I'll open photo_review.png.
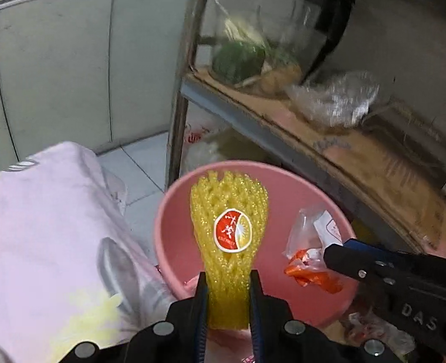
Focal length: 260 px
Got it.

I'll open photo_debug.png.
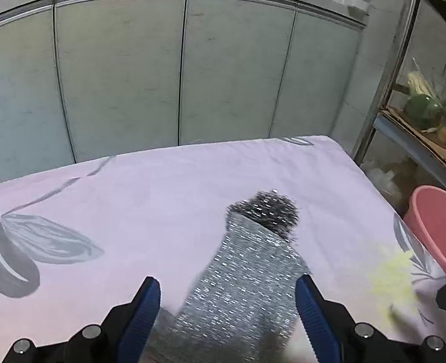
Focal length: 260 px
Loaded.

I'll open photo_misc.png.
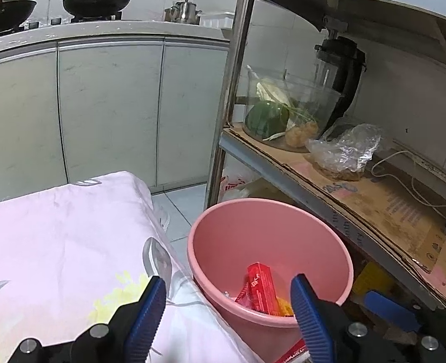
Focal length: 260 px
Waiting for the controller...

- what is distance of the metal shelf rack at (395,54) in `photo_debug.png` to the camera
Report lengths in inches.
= 18.4
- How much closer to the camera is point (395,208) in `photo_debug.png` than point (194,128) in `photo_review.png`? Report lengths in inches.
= 14.0
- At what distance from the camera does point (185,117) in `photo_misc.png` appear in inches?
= 43.9
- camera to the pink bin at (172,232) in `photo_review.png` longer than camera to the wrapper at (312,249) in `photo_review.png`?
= yes
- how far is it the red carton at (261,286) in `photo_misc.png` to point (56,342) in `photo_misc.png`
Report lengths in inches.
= 13.2
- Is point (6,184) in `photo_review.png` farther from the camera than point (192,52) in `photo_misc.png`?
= no
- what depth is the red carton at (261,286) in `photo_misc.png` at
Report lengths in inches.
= 16.4
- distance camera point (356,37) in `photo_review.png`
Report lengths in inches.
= 22.4
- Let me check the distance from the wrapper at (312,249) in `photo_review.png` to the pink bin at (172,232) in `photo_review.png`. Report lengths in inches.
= 6.1
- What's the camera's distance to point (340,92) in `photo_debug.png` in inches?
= 43.6
